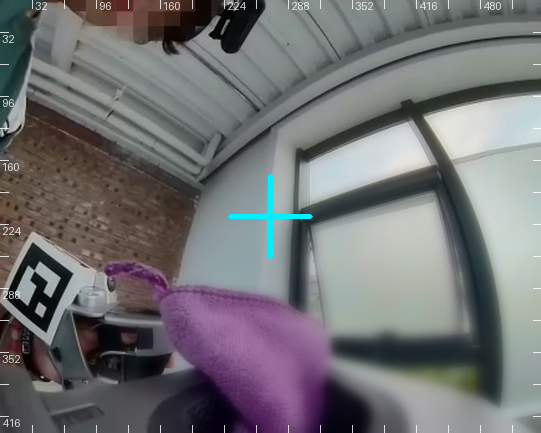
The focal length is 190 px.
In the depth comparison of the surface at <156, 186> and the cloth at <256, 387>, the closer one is the cloth at <256, 387>.
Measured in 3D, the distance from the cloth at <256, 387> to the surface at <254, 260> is 907 mm.
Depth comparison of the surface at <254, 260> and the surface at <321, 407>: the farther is the surface at <254, 260>.
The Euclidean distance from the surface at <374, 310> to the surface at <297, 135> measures 1397 mm.
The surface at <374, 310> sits 871 mm from the camera.
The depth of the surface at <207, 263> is 1293 mm.
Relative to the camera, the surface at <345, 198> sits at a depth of 1073 mm.
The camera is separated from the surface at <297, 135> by 1524 mm.
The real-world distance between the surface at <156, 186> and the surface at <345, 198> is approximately 1674 mm.
